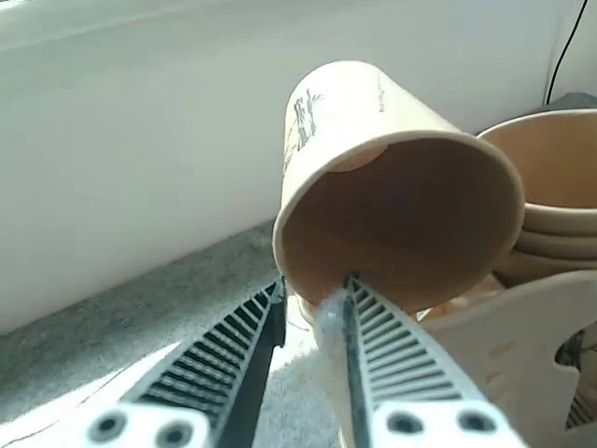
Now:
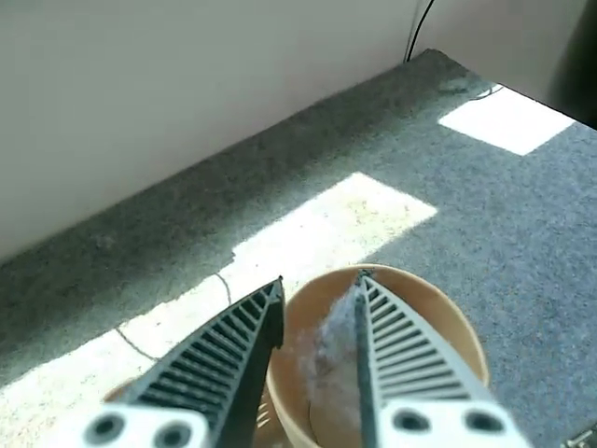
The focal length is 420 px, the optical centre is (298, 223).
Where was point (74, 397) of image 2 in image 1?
hidden
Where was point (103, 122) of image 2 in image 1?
[263, 141]
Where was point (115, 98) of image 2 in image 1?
[275, 120]
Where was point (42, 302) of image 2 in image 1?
[203, 288]
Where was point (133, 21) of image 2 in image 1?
[295, 54]
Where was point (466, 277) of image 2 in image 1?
out of view
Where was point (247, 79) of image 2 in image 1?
hidden
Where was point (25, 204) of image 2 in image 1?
[198, 209]
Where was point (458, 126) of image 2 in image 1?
out of view
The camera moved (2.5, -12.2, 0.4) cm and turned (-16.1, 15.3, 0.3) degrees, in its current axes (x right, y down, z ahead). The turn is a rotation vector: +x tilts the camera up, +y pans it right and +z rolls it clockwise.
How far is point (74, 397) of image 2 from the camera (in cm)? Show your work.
In image 1: hidden, so can't triangulate
Estimated depth ≈ 32.7 cm
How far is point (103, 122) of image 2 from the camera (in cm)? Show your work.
In image 1: (263, 141)
Lens distortion: small
Without the rotation = (263, 141) rotated by (16.1, -15.3, -0.3) degrees = (132, -3)
Shift in y = -3 - 122 = -125 px
Pixels from centre = -3 - 223 = -226 px
Depth = (focal length · move down - pixels from centre · move ahead) / shift = (420 · (-12.2) - (-226) · 0.4) / (-125) = (-5124 - (-90.4)) / (-125) = -5033.6 / (-125) = 40.3 cm
